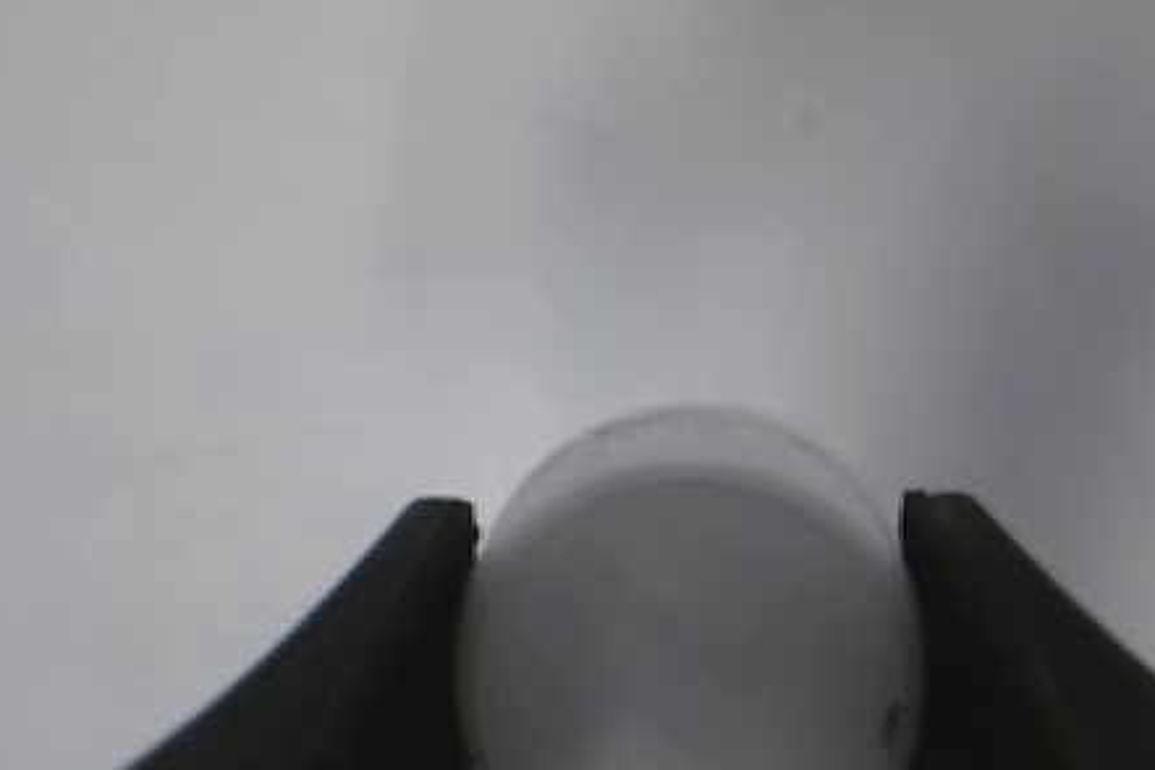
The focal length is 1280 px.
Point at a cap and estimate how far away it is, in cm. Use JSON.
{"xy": [690, 656], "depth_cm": 10.1}
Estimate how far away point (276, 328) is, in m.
0.22
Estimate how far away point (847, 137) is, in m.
0.22
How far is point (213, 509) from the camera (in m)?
0.23
